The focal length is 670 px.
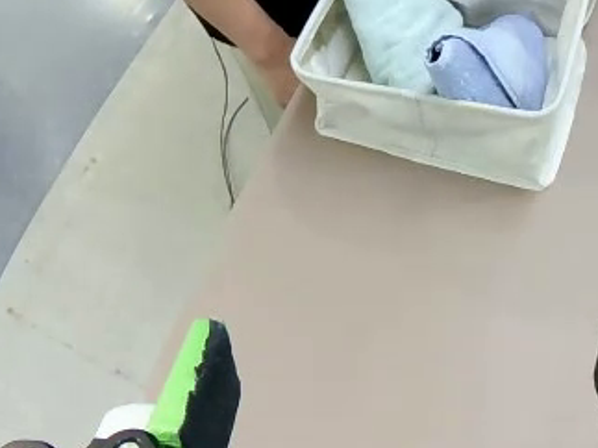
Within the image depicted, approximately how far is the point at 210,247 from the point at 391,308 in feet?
3.716

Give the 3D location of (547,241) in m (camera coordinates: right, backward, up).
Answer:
(0.252, -0.653, -0.021)

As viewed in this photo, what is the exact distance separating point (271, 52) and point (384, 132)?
0.707ft

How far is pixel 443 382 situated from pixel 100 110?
1.687m

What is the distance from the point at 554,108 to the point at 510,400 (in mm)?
277

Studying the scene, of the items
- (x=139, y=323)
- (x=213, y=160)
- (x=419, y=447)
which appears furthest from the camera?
(x=213, y=160)

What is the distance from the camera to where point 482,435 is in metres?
0.593

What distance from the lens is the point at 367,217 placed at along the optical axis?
71.1 centimetres

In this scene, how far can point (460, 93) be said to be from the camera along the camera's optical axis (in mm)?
588

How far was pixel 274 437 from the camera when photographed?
2.095 feet

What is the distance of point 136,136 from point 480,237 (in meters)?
1.480

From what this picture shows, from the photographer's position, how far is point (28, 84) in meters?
2.182

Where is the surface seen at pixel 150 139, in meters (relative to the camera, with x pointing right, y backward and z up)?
(-0.441, -1.944, 0.240)

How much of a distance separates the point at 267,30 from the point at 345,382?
0.430m

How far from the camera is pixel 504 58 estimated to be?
61.2 cm

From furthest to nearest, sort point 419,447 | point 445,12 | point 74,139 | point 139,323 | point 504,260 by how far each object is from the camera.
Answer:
point 74,139 → point 139,323 → point 445,12 → point 504,260 → point 419,447

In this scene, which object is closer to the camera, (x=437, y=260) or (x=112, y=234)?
(x=437, y=260)

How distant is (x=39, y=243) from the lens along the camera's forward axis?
6.190 feet

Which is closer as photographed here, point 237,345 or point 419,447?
point 419,447

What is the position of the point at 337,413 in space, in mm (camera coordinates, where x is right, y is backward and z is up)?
(34, -634, -184)

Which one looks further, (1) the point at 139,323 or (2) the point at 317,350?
(1) the point at 139,323

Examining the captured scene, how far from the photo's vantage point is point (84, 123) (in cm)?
203.8

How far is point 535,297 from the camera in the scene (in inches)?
24.95
